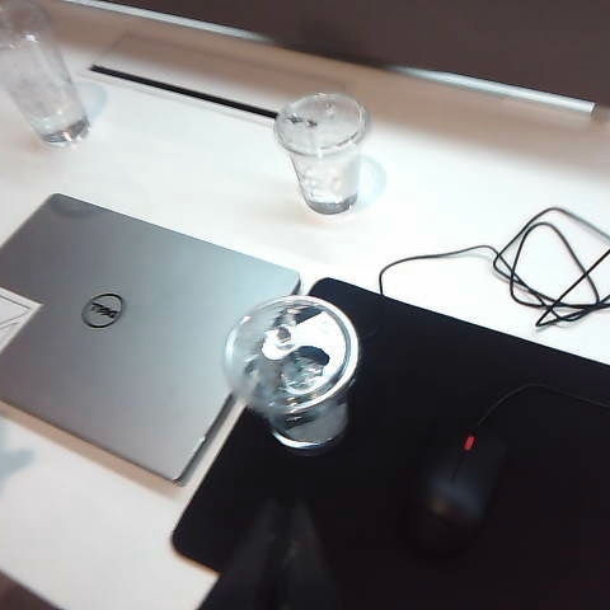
(1) In gripper-forward terms, how far away is the mouse seen at <456, 489> from the tips in cm? Format: JSON
Solution: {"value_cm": 23.6}
(2) Measure the sideways offset of the mouse seen at <456, 489> from the jaws. In cm, please. Format: JSON Positive means left.
Solution: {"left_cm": -8.9}
